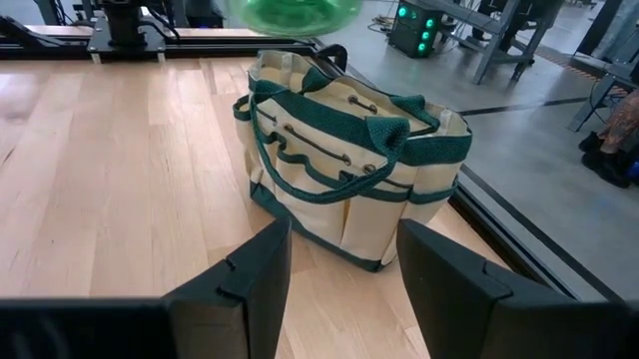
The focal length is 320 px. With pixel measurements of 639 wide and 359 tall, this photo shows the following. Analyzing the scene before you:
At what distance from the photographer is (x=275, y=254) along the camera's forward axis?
8.1cm

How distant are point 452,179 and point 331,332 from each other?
6.08 inches

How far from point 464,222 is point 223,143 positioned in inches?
12.89

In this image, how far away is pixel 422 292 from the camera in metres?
0.087

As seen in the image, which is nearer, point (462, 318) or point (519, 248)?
point (462, 318)

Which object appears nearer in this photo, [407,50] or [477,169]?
[477,169]

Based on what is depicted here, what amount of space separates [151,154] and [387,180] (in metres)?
0.317

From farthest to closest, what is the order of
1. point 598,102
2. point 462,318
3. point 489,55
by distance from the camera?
point 489,55
point 598,102
point 462,318

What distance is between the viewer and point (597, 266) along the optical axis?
4.888 ft

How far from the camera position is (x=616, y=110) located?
209.8 cm

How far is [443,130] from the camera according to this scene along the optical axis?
23.0 cm

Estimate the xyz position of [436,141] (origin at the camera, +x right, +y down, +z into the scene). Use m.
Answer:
(0.075, -0.025, 0.208)

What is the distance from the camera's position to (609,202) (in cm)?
187.3

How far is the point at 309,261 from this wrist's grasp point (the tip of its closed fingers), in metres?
0.215

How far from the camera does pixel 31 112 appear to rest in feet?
1.447

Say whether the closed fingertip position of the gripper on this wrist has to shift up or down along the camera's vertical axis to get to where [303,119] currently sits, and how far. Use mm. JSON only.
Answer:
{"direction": "up", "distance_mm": 64}

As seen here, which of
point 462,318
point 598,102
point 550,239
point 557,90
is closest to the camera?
point 462,318

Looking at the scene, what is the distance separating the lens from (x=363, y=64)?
3047mm

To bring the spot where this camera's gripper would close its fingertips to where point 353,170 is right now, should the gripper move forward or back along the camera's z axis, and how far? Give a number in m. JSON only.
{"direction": "forward", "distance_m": 0.126}

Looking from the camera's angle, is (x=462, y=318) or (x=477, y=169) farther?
(x=477, y=169)

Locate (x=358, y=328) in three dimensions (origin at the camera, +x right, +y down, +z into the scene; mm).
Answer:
(33, 124, 269)

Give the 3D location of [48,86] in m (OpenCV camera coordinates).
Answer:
(-0.422, -0.146, 0.499)

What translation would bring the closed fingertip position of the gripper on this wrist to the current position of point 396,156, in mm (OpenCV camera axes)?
(38, -34, 94)

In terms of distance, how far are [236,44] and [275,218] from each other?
505mm

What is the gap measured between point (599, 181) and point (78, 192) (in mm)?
2642

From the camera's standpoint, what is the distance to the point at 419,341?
0.267m

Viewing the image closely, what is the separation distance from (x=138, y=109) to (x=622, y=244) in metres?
2.179
